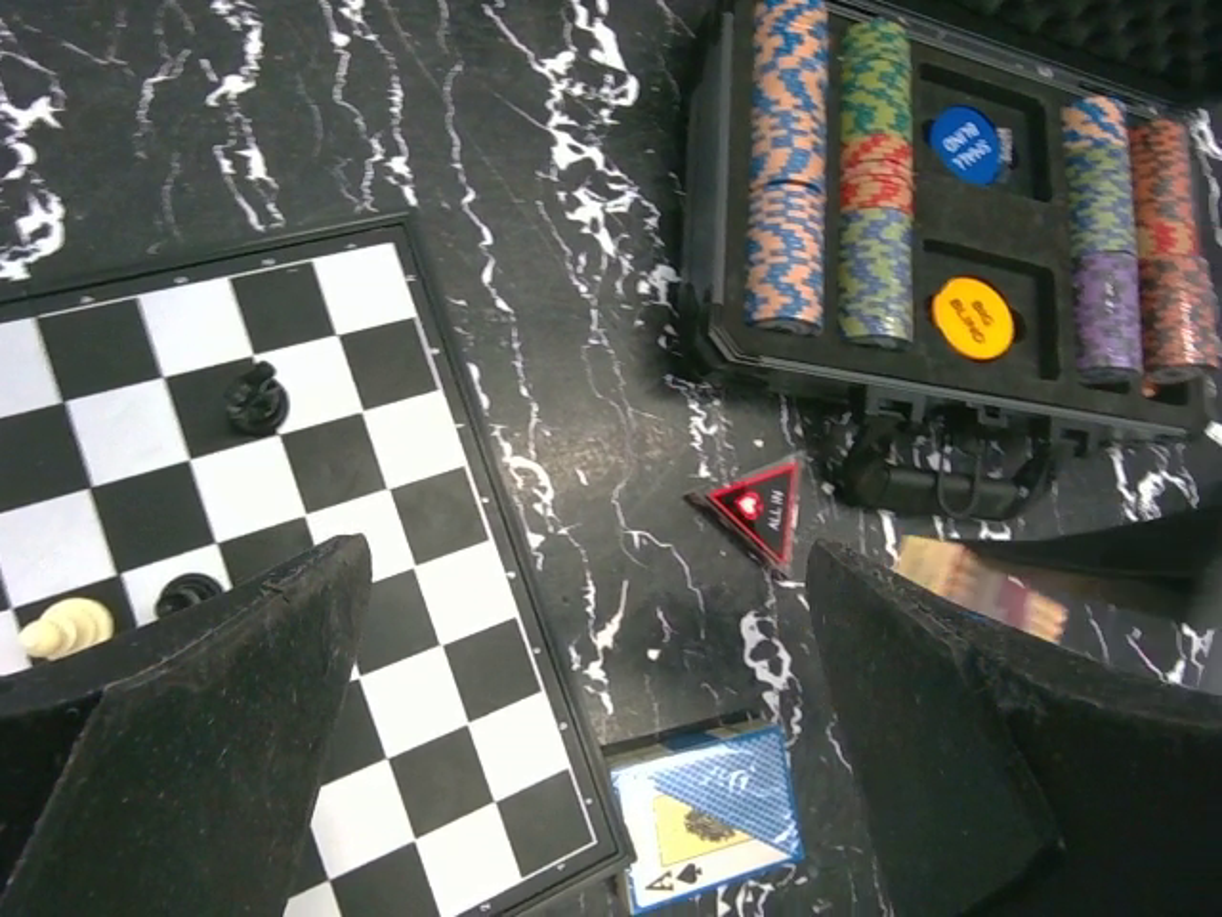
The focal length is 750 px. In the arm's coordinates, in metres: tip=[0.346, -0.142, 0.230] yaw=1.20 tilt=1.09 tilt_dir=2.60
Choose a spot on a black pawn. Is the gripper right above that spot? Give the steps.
Black pawn: at (256, 400)
Spot straight below the gripper: (453, 581)
Error right in the picture ≈ -0.082 m
Error up in the picture ≈ 0.066 m
Picture right, in the arm's axes = (cos(yaw), sin(yaw)) = (cos(1.20), sin(1.20)) = (0.362, 0.932)
Picture up, in the arm's axes = (-sin(yaw), cos(yaw)) = (-0.932, 0.362)
Move = error right × picture right + error up × picture up = -0.082 × (0.362, 0.932) + 0.066 × (-0.932, 0.362) = (-0.091, -0.053) m
Goal = tip + move = (0.346, -0.142) + (-0.091, -0.053) = (0.255, -0.195) m
Length of the move = √((-0.091)² + (-0.053)²) = 0.105 m
Lined up (within 0.02 m)? 0.105 ≥ 0.02, so no
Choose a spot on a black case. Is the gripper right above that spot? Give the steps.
Black case: at (999, 234)
Spot straight below the gripper: (453, 581)
Error right in the picture ≈ 0.285 m
Error up in the picture ≈ 0.194 m
Picture right, in the arm's axes = (cos(yaw), sin(yaw)) = (cos(1.20), sin(1.20)) = (0.362, 0.932)
Picture up, in the arm's axes = (-sin(yaw), cos(yaw)) = (-0.932, 0.362)
Move = error right × picture right + error up × picture up = 0.285 × (0.362, 0.932) + 0.194 × (-0.932, 0.362) = (-0.078, 0.336) m
Goal = tip + move = (0.346, -0.142) + (-0.078, 0.336) = (0.268, 0.194) m
Length of the move = √((-0.078)² + 0.336²) = 0.345 m
Lined up (within 0.02 m)? 0.345 ≥ 0.02, so no
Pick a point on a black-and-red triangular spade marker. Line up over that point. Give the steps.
Black-and-red triangular spade marker: at (757, 505)
Spot straight below the gripper: (453, 581)
Error right in the picture ≈ 0.157 m
Error up in the picture ≈ 0.043 m
Picture right, in the arm's axes = (cos(yaw), sin(yaw)) = (cos(1.20), sin(1.20)) = (0.362, 0.932)
Picture up, in the arm's axes = (-sin(yaw), cos(yaw)) = (-0.932, 0.362)
Move = error right × picture right + error up × picture up = 0.157 × (0.362, 0.932) + 0.043 × (-0.932, 0.362) = (0.017, 0.162) m
Goal = tip + move = (0.346, -0.142) + (0.017, 0.162) = (0.363, 0.020) m
Length of the move = √(0.017² + 0.162²) = 0.163 m
Lined up before moving (within 0.02 m)? 0.163 ≥ 0.02, so no
